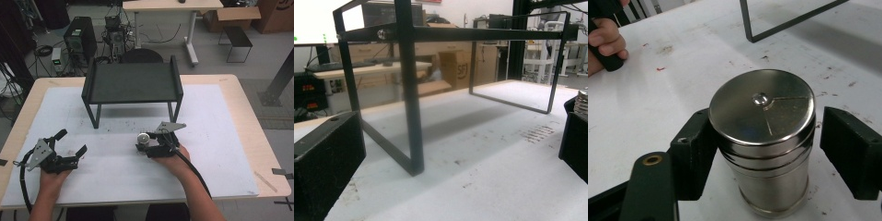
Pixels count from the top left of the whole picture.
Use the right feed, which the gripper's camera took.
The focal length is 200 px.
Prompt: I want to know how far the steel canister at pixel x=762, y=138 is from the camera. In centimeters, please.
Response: Its depth is about 6.5 centimeters.

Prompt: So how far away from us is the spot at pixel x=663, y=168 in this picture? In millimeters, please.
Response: It's about 62 millimeters away.

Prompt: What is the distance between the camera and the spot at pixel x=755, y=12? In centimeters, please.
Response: That's 35.0 centimeters.

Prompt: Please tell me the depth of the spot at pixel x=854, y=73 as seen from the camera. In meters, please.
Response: 0.189 meters from the camera.

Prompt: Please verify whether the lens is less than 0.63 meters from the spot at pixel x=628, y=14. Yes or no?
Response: no

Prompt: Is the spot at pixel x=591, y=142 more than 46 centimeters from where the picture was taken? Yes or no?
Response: no

